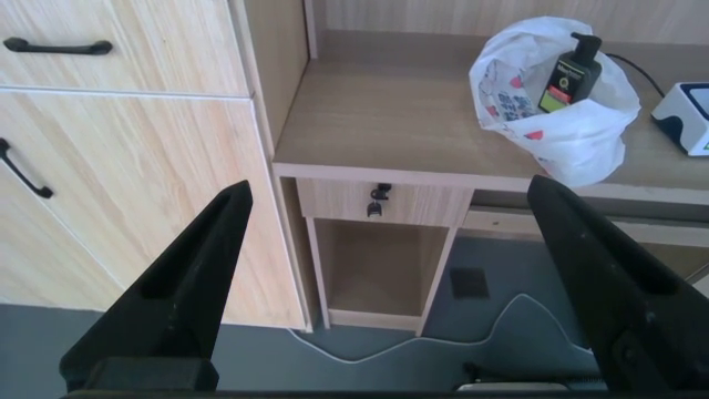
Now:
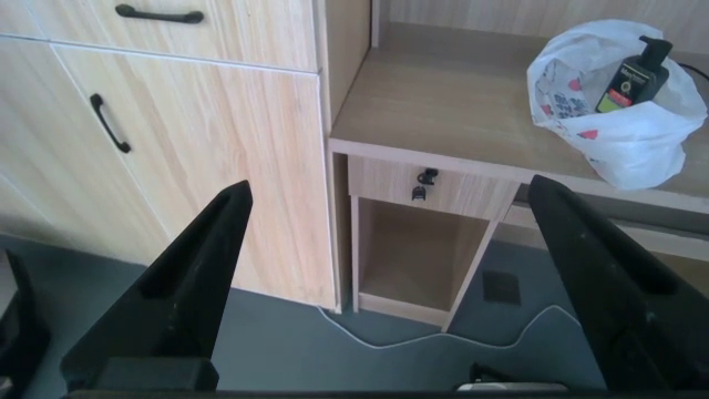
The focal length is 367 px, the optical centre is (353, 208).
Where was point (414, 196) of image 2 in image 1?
[370, 212]
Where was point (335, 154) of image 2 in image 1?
[282, 178]
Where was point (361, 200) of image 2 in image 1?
[316, 220]
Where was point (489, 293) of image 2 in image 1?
[457, 290]
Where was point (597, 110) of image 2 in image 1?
[540, 107]
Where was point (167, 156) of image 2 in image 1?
[98, 197]
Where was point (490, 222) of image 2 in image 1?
[449, 228]
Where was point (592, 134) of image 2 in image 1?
[537, 135]
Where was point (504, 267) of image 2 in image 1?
[468, 262]
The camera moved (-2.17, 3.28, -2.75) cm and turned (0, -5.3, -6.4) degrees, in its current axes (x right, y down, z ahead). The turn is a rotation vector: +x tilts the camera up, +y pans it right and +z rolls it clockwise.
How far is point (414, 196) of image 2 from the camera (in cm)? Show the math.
Same point in image 1: (370, 212)
Lens distortion: small
With the camera's turn undone = (370, 212) rotated by (0, 5.3, 6.4) degrees = (404, 216)
Disparity in y = 216 - 196 = 20 px
Pixels from centre = 216 - 208 = 8 px
Depth = (focal length * move down - pixels from centre * move ahead) / disparity = (367 * 3.28 - 8 * (-2.75)) / 20 = (1203.76 - (-22)) / 20 = 1225.76 / 20 = 61.3 cm
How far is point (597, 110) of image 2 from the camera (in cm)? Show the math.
Same point in image 1: (540, 107)
Lens distortion: small
With the camera's turn undone = (540, 107) rotated by (0, 5.3, 6.4) degrees = (596, 126)
Disparity in y = 126 - 110 = 16 px
Pixels from centre = 126 - 208 = -82 px
Depth = (focal length * move down - pixels from centre * move ahead) / disparity = (367 * 3.28 - (-82) * (-2.75)) / 16 = (1203.76 - 225.5) / 16 = 978.26 / 16 = 61.1 cm
